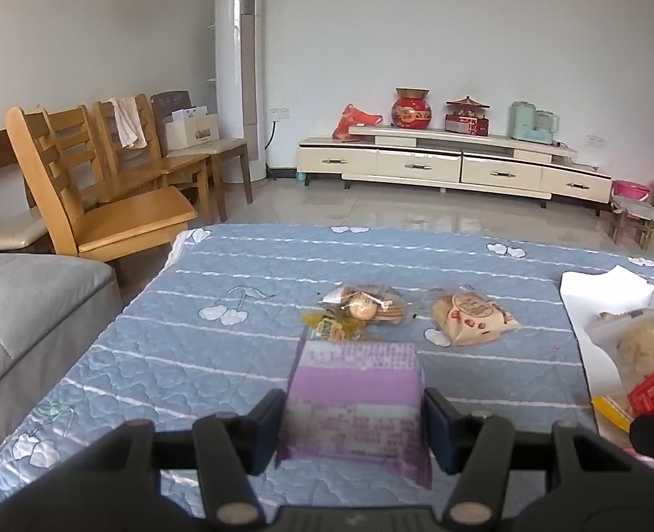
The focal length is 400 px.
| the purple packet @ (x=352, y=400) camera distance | 0.12 m |
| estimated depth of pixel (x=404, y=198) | 2.56 m |
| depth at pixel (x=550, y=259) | 0.59 m |
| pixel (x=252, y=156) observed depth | 2.85 m |
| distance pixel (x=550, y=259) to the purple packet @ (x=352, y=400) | 0.59 m |
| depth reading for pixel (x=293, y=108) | 2.82 m |
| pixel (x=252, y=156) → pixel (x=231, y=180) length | 0.23 m |
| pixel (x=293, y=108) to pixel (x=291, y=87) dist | 0.16 m |
